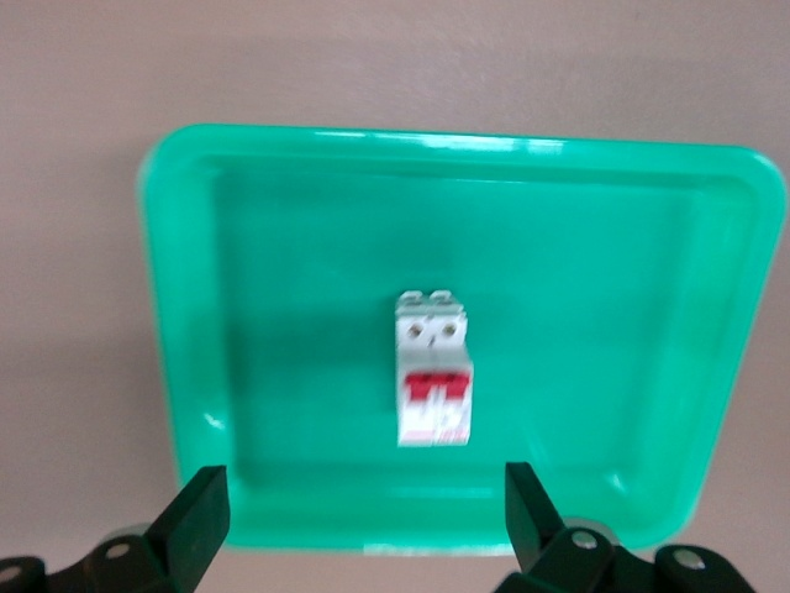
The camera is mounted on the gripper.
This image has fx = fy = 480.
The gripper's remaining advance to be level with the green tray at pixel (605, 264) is 129 mm.
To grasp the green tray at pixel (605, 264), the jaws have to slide right.
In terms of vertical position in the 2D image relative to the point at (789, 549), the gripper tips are further up.
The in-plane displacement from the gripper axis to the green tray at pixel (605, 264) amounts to 137 mm right and 65 mm up.
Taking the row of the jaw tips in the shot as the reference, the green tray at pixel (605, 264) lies above it.
